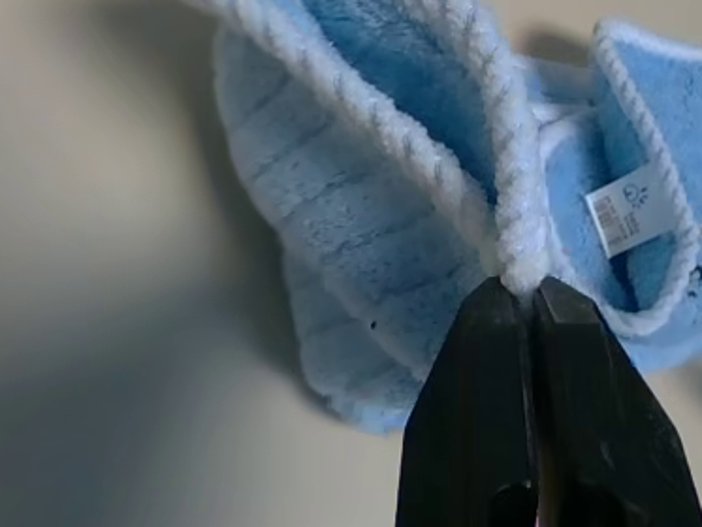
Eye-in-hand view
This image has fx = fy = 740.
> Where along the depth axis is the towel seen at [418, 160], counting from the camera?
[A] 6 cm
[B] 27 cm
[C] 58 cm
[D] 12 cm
D
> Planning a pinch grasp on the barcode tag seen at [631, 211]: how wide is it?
2 cm
